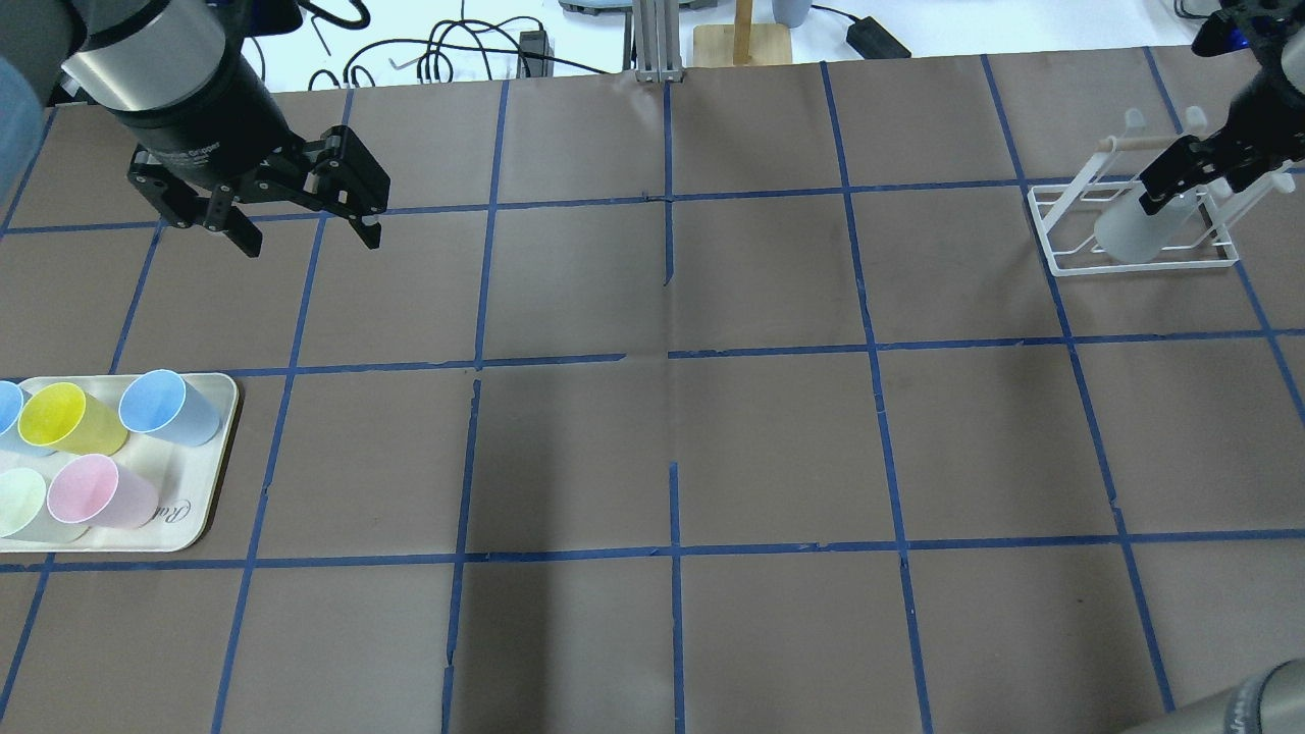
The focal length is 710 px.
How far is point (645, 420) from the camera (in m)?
0.853
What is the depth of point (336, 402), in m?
0.881
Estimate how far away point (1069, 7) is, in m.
1.193
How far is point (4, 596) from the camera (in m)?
0.802
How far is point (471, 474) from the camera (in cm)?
83.5
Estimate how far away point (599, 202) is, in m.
0.987
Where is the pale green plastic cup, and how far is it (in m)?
(23, 506), 0.802 m
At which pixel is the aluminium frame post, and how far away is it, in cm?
(657, 22), 97.2 cm
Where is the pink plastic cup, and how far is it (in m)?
(93, 490), 0.809 m
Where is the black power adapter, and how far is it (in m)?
(868, 37), 1.164 m
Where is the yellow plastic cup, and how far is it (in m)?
(58, 414), 0.841 m
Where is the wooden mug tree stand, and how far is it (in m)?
(742, 42), 1.141 m
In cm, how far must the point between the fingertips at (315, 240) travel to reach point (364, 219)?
6.0
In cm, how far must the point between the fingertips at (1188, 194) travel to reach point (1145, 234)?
7.7
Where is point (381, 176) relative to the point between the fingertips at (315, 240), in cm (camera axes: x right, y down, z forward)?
7.0, -3.4, -5.1
